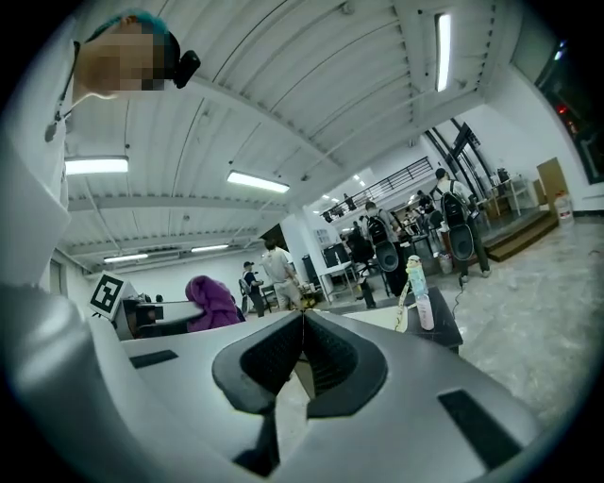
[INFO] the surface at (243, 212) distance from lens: 351.0 cm
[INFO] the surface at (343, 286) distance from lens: 338.5 cm
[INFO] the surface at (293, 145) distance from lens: 199.7 cm
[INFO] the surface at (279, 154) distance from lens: 207.7 cm
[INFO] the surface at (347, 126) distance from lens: 187.7 cm
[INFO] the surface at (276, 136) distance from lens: 171.5 cm
